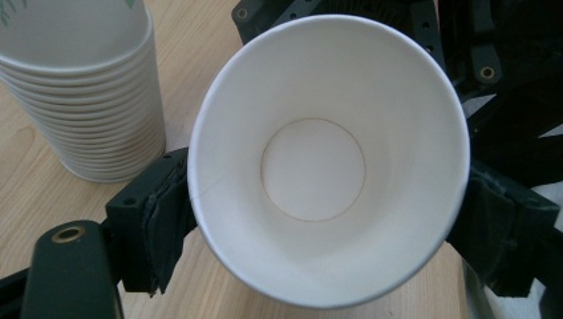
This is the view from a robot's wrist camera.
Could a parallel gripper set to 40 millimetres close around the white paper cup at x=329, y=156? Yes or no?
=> no
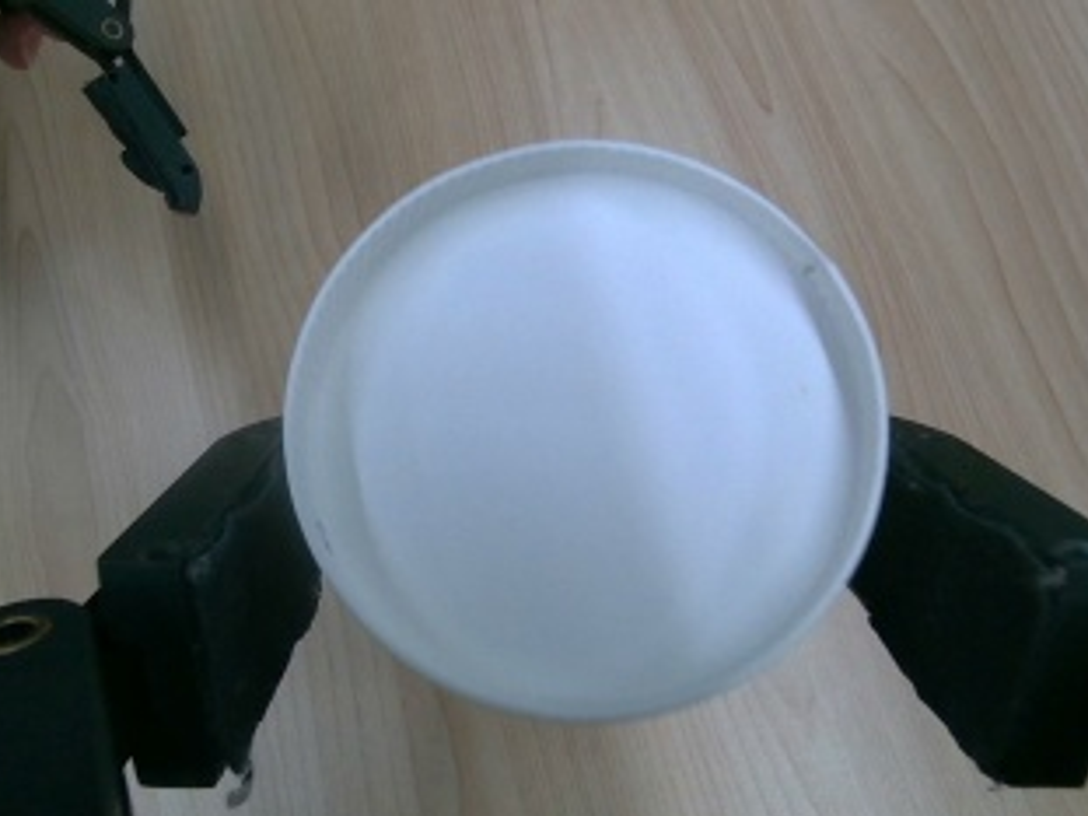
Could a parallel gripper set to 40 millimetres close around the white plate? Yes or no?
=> no
